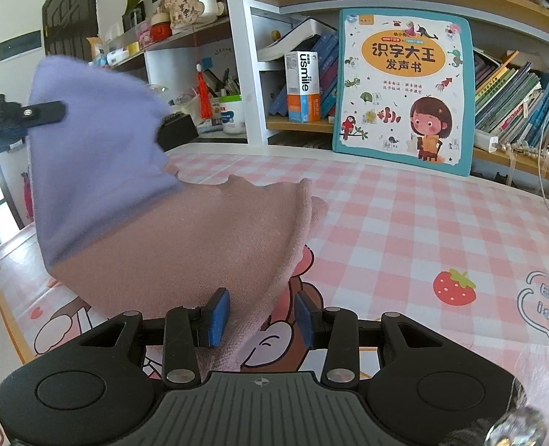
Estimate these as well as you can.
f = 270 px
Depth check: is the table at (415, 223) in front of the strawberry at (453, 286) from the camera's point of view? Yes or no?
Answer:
no
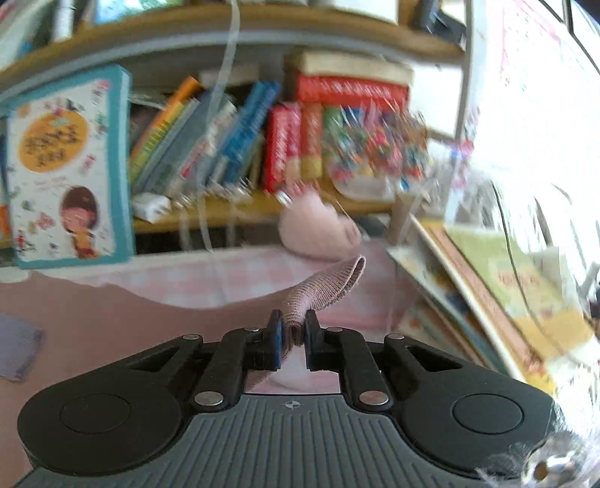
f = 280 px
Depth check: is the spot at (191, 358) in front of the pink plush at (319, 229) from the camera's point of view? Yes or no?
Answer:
yes
